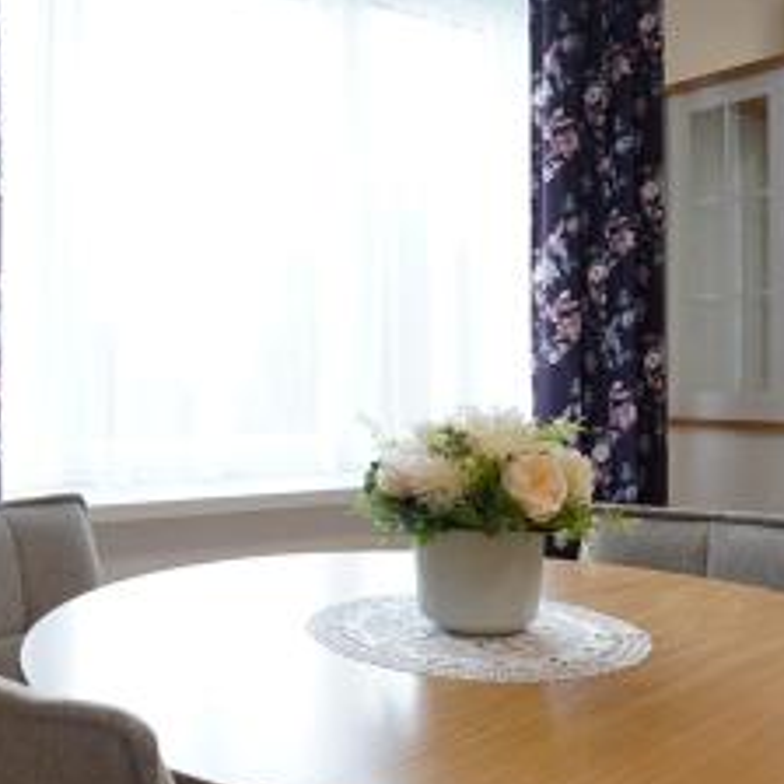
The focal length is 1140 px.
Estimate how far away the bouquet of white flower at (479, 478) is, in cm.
133.6
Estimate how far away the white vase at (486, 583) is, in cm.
137.3
